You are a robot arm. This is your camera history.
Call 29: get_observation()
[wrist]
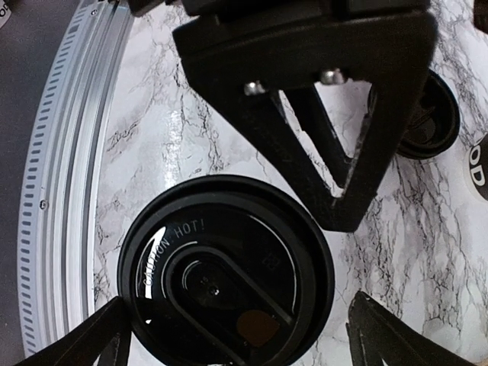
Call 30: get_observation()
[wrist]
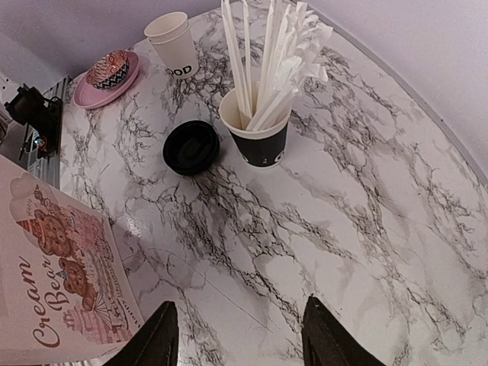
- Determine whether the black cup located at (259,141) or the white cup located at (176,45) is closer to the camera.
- the black cup
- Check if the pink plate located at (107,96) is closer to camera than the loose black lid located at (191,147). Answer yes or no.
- no
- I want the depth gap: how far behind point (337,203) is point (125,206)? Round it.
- 6 centimeters
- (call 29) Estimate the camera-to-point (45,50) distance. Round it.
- 29 centimeters
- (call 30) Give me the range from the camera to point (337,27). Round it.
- 54 centimeters
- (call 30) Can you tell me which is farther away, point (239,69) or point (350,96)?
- point (350,96)
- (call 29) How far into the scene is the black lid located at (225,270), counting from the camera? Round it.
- 9 centimeters
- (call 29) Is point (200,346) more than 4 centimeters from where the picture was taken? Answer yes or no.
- yes
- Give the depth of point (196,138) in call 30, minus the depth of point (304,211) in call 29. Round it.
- 33 centimeters
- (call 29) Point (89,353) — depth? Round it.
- 6 centimeters
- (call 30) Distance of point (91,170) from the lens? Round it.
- 46 centimeters
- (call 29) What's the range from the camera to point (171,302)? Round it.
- 8 centimeters
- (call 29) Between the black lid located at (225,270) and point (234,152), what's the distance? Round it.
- 15 centimeters
